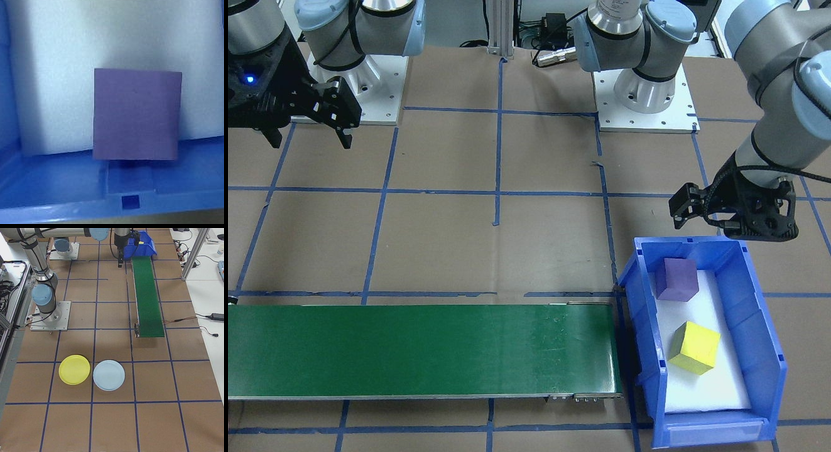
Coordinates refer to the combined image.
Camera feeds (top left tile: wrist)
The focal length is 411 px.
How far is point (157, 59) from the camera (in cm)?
33.1
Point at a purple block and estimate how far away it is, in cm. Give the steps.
Location: (137, 114)
Opposite edges: (136, 160), (138, 70)
Apparent size = √((138 − 136)² + (160 − 70)²) = 90 px
True size ≈ 6.1 cm
Distance = focal length × true size ÷ apparent size = 411 × 6.1 ÷ 90 = 27.9 cm
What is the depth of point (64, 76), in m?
0.331
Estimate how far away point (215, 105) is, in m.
0.340
